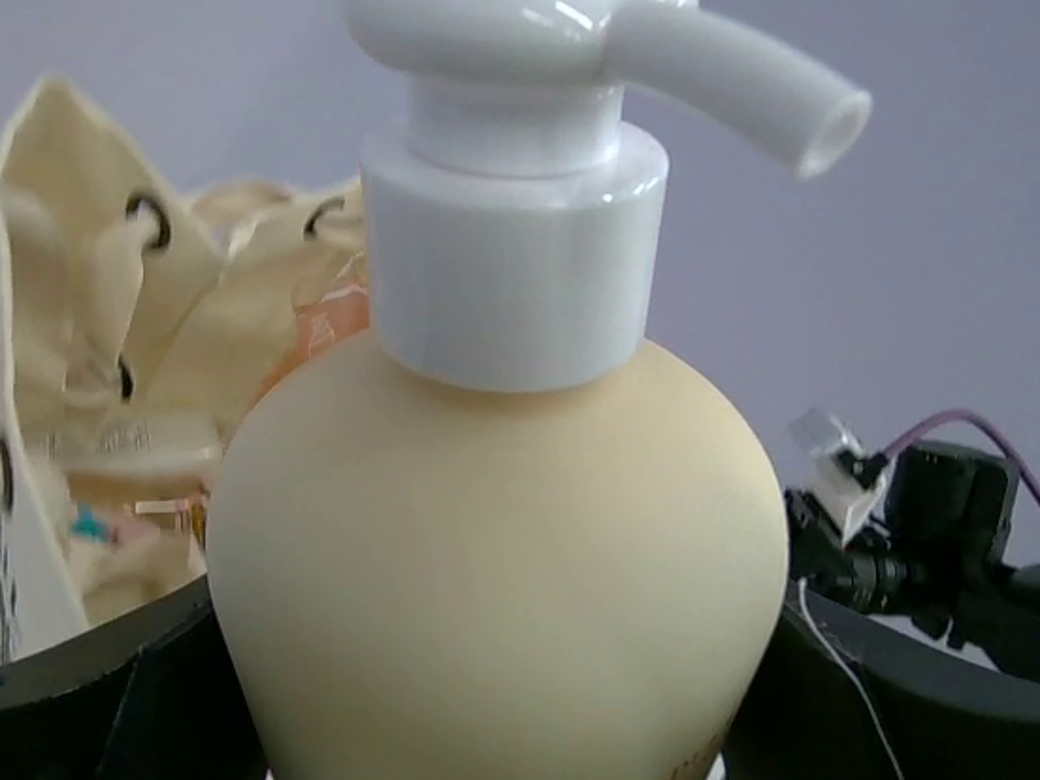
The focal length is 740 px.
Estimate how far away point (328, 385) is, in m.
0.08
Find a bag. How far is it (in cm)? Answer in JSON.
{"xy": [127, 321], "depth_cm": 36.7}
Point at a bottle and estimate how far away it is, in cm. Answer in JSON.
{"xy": [496, 536], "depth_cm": 7.3}
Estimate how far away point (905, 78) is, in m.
0.64
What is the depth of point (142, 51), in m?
0.51
